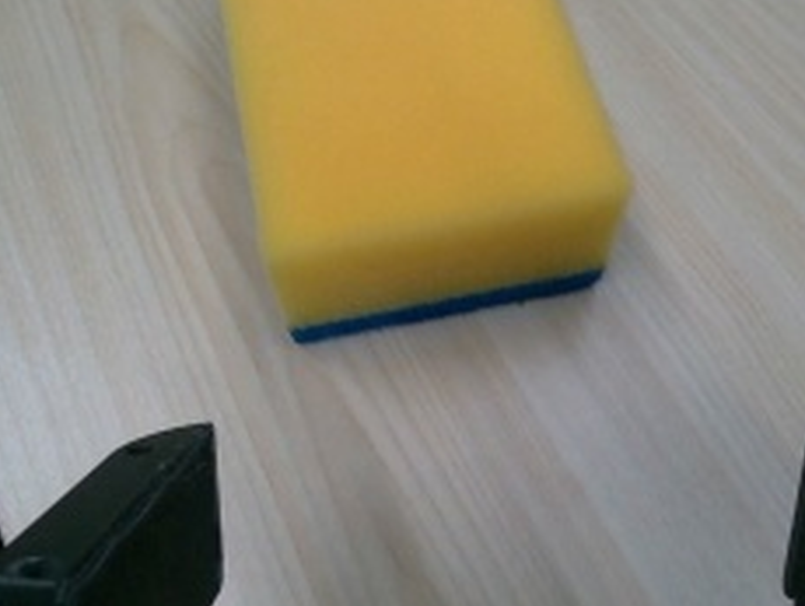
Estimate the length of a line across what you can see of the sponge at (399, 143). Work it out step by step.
Real size ≈ 6.8 cm
Opposite edges: (251, 168), (603, 110)
Size in the image = sqrt((603 - 251)^2 + (168 - 110)^2) = 357 px
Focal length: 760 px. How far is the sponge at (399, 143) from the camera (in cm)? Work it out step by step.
Distance = focal length * real size / size in the image = 760 * 6.8 / 357 = 14.5 cm
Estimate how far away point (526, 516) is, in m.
0.152
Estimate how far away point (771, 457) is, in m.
0.155
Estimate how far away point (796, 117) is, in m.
0.185
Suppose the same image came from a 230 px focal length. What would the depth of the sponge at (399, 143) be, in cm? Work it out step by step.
Distance = focal length * real size / size in the image = 230 * 6.8 / 357 = 4.4 cm
